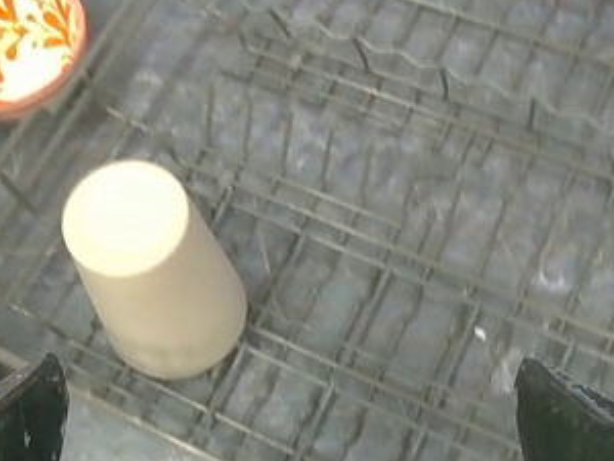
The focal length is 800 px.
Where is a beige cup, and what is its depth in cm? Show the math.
Location: (164, 287)
Edges: (90, 300), (214, 237)
Size in pixels = √((214 − 90)² + (300 − 237)²) = 139 px
True size ≈ 6.9 cm
Distance = focal length × true size / size in pixels = 800 × 6.9 / 139 = 39.7 cm
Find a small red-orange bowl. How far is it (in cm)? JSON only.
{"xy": [1, 44], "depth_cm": 57.2}
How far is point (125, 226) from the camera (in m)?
0.372
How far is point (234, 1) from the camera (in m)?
0.598
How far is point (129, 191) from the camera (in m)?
0.379
